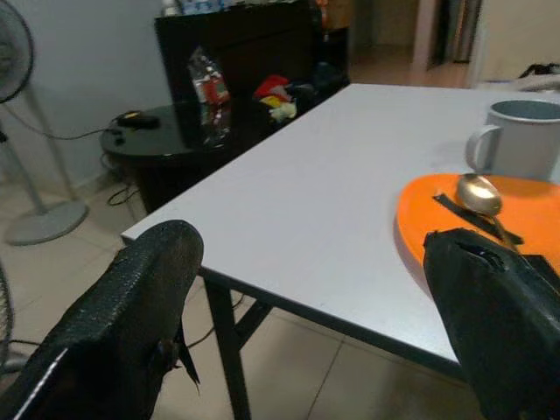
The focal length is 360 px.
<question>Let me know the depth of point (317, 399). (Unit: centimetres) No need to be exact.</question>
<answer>approx. 85 cm</answer>
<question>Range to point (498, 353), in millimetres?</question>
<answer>approx. 67 mm</answer>
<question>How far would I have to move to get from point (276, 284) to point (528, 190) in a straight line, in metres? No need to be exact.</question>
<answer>approx. 0.29 m</answer>
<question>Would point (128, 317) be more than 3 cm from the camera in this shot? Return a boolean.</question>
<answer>true</answer>
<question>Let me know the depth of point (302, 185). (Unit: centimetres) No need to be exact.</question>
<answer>approx. 46 cm</answer>
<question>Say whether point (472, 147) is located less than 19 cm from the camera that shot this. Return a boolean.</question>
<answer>false</answer>
